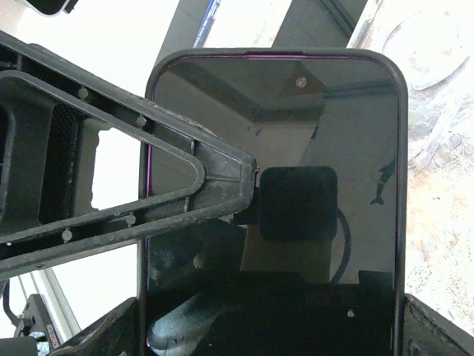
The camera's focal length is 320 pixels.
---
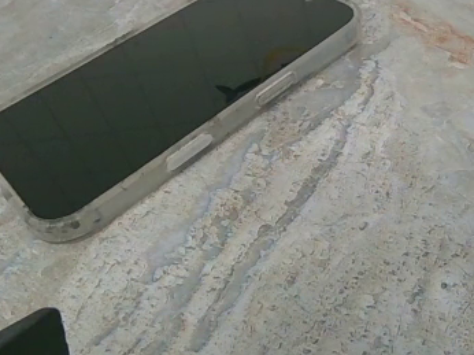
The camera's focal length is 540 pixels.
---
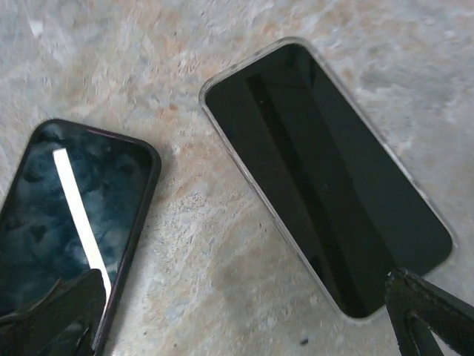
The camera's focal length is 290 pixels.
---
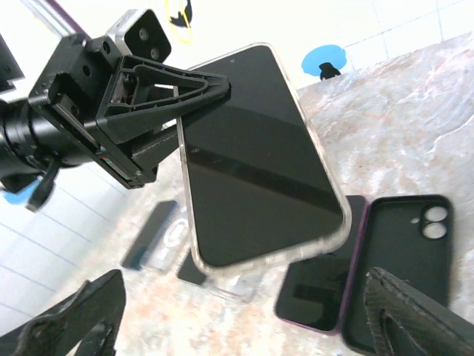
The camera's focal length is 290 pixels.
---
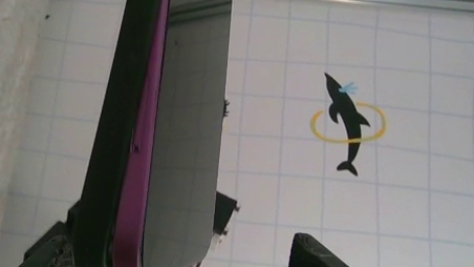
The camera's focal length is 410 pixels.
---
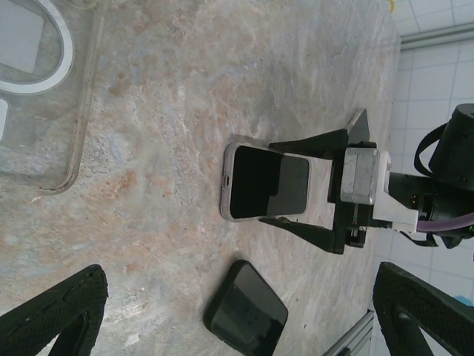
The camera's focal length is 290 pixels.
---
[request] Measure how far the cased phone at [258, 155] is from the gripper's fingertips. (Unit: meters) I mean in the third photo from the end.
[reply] 0.075 meters.
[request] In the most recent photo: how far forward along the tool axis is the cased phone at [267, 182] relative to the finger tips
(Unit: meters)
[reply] 0.202 meters.
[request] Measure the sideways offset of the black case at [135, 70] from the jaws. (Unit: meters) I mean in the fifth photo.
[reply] Left: 0.012 meters.
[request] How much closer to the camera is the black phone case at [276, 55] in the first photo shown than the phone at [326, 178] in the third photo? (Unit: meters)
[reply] 0.065 meters.
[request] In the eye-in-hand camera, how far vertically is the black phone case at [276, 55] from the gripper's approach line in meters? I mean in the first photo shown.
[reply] Up: 0.069 meters.
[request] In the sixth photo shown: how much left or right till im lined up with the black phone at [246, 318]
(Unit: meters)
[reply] Right: 0.009 meters.
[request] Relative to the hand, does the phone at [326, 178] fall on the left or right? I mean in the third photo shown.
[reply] Right.
